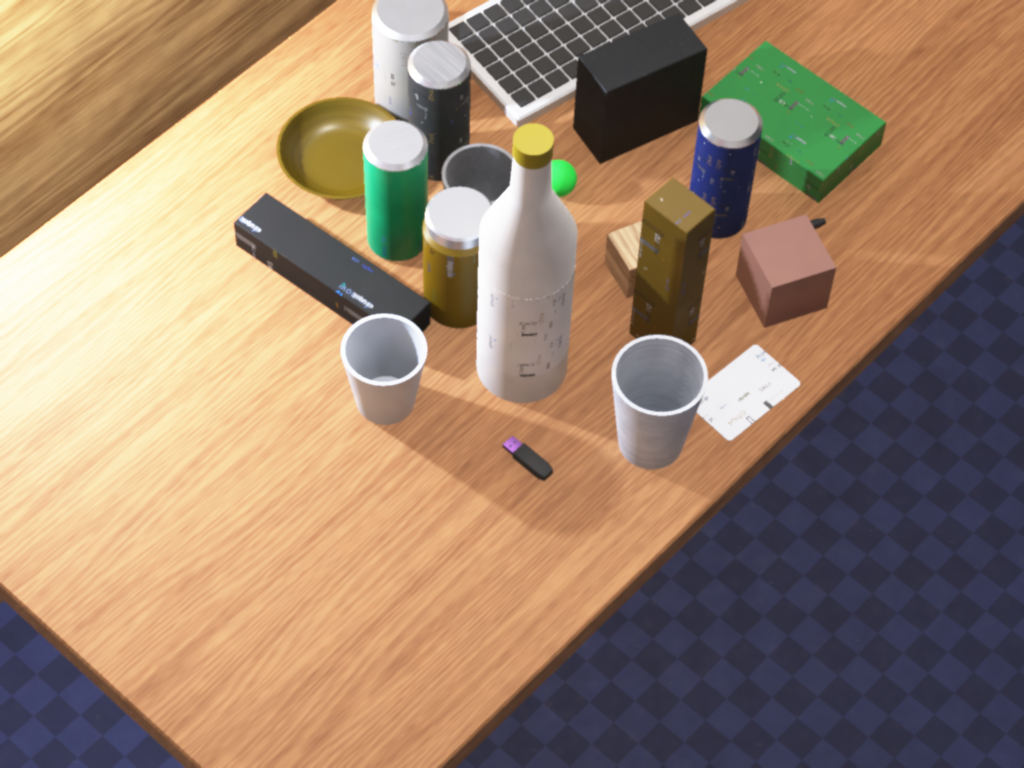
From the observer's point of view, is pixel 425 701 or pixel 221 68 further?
pixel 221 68

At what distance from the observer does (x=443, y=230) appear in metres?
1.988

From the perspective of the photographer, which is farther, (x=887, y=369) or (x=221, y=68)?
(x=887, y=369)

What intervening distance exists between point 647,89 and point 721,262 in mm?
163

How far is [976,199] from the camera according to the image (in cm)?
218.0

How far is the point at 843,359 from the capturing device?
2084 mm

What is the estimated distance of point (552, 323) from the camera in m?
1.966

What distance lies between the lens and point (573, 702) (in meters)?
2.844

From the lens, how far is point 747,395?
206.1 centimetres

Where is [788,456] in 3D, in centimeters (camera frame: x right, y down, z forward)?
(33.9, 8.9, 303.3)

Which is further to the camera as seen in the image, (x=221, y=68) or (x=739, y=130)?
(x=221, y=68)

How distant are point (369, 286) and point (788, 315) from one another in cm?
35.5

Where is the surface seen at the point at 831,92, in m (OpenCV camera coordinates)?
(0.284, -0.259, 2.200)

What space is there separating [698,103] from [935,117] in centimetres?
21.9

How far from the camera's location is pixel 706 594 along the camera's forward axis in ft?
9.598

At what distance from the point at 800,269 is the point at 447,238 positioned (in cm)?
30.2

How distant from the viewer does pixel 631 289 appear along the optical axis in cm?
210.4
